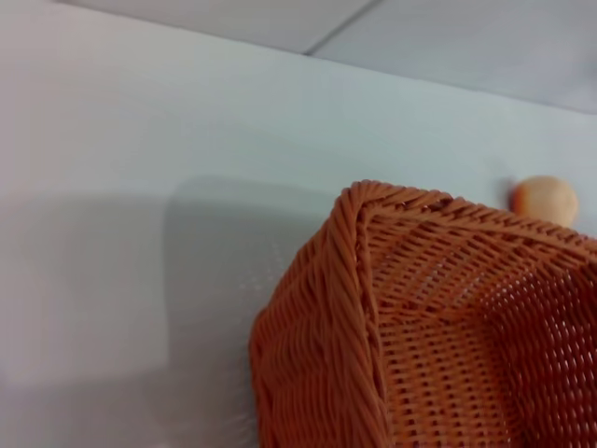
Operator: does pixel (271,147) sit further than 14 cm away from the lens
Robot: yes
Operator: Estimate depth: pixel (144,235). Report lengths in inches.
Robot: approximately 10.4 in
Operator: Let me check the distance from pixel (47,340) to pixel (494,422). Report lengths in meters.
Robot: approximately 0.267 m
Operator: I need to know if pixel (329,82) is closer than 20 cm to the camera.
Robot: no
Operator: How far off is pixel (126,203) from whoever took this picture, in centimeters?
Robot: approximately 26.5 cm
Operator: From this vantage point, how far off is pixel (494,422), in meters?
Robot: approximately 0.353 m
